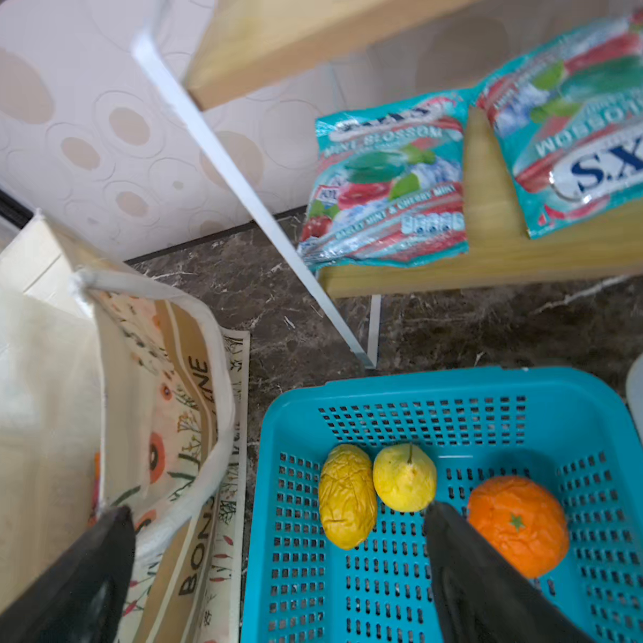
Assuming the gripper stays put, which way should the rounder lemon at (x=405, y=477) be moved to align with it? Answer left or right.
Left.
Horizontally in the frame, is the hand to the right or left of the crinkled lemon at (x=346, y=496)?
Left.
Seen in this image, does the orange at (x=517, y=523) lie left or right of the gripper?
Right.
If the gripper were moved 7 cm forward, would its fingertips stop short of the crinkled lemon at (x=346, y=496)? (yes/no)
Yes.
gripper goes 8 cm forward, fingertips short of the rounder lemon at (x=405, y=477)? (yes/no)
Yes.
